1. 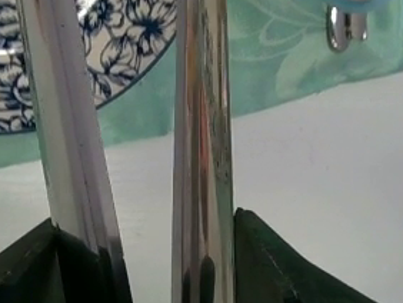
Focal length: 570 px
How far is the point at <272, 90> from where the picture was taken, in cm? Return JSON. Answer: {"result_cm": 35.2}
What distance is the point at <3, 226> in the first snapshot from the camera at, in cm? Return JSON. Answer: {"result_cm": 28.1}
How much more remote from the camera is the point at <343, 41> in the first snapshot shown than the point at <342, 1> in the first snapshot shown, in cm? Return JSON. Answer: {"result_cm": 8.2}
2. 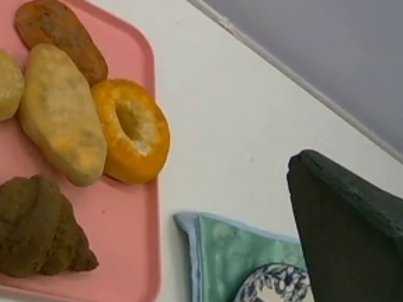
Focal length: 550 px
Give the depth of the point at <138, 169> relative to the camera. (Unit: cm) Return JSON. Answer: {"result_cm": 46.9}
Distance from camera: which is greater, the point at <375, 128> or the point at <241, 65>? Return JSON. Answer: {"result": "point at <375, 128>"}
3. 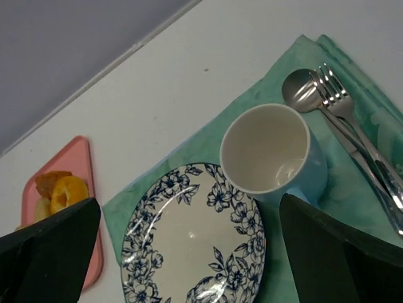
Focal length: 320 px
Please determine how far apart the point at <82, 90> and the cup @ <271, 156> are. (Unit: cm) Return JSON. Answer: {"result_cm": 55.1}
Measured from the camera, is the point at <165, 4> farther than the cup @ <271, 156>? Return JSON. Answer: {"result": true}
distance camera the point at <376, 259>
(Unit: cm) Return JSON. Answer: {"result_cm": 7.3}
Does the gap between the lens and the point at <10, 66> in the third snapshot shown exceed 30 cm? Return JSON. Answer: {"result": true}
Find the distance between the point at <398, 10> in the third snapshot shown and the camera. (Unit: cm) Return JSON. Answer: {"result_cm": 34.8}
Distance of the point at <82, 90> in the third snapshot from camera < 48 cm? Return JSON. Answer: {"result": false}
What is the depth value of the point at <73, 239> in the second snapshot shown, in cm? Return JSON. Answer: {"result_cm": 38.3}
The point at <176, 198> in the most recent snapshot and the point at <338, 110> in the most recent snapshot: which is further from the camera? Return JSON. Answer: {"result": "point at <176, 198> in the most recent snapshot"}
